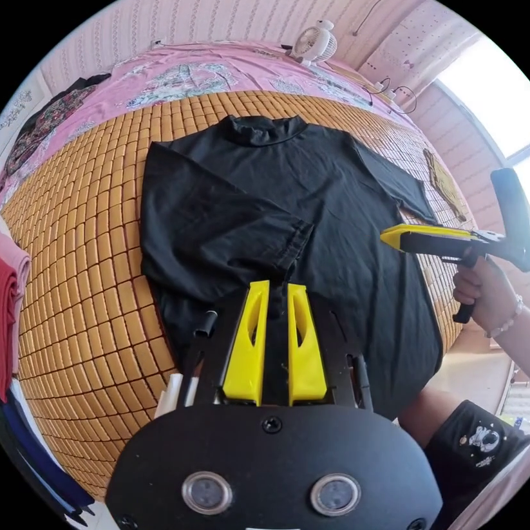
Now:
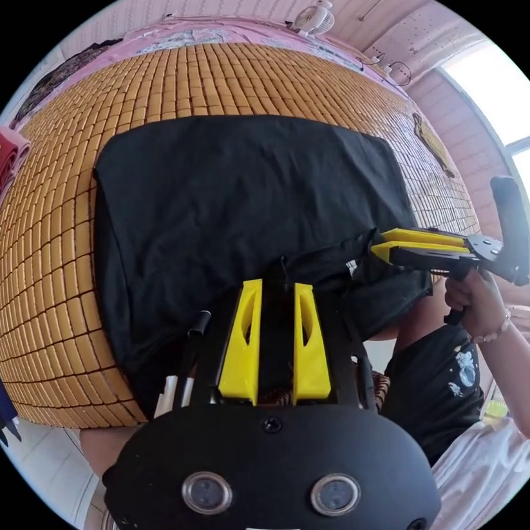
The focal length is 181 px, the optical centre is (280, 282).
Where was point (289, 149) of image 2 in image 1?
[346, 296]
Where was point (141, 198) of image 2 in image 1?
hidden
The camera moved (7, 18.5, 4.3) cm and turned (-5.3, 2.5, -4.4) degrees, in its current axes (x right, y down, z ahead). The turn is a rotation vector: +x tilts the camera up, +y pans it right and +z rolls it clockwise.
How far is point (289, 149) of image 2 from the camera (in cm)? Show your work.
Match in image 1: (346, 296)
Lens distortion: too large to triangulate
Depth ≈ 20.8 cm
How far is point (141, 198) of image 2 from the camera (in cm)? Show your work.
Match in image 1: hidden, so can't triangulate
Depth ≈ 14.6 cm
